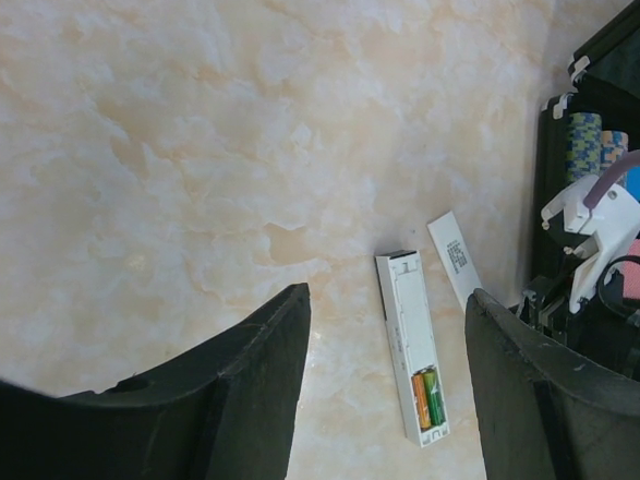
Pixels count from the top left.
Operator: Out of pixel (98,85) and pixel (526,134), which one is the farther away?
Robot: pixel (526,134)
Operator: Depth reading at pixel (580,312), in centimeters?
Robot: 28.3
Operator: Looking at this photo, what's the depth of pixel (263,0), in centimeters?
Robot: 33.7
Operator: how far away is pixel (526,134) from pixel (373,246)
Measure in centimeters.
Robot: 20.3
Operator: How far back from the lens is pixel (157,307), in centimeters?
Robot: 30.6
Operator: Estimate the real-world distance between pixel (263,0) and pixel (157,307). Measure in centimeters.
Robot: 22.0
